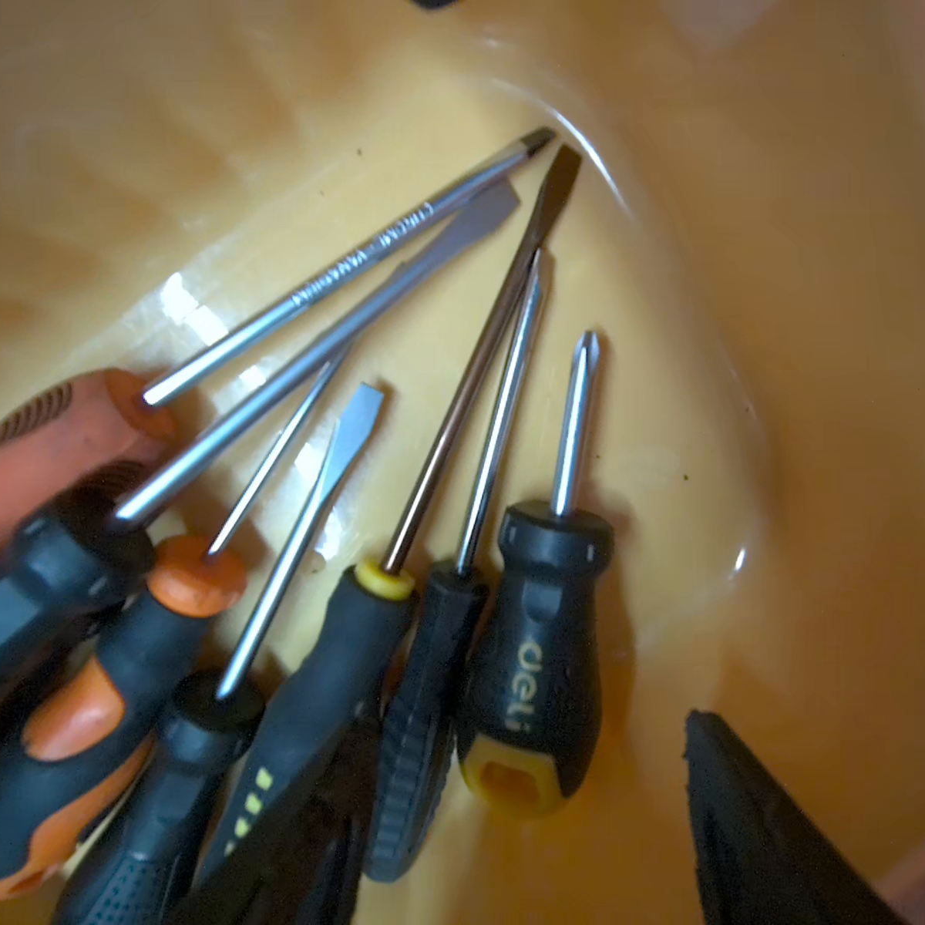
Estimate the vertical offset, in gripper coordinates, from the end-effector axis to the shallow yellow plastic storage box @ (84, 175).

up 8.8 cm

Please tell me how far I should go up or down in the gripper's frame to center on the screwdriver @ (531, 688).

down 2.1 cm

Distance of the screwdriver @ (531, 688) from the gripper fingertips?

3.7 cm

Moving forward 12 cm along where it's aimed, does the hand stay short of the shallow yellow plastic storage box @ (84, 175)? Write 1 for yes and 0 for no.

0

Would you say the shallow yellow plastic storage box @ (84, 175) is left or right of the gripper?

left

